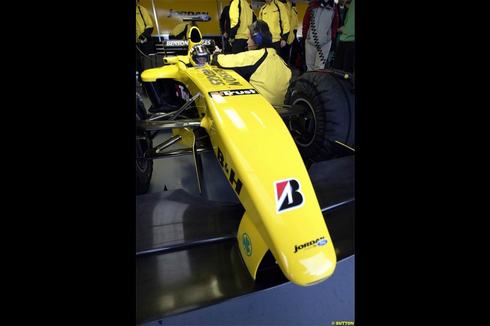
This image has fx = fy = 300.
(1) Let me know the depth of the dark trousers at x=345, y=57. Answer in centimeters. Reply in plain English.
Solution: From the lens, the dark trousers at x=345, y=57 is about 376.2 cm away.
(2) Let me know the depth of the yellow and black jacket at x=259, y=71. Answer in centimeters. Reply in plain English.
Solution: From the lens, the yellow and black jacket at x=259, y=71 is about 245.2 cm away.
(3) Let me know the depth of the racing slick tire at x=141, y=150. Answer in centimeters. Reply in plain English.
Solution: From the lens, the racing slick tire at x=141, y=150 is about 214.8 cm away.
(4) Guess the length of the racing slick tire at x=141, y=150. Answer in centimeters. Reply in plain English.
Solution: Along its longest axis, the racing slick tire at x=141, y=150 measures 75.3 cm.
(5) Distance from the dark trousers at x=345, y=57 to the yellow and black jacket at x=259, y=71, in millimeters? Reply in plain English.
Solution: The dark trousers at x=345, y=57 lies at a distance from the yellow and black jacket at x=259, y=71 of about 1835 mm.
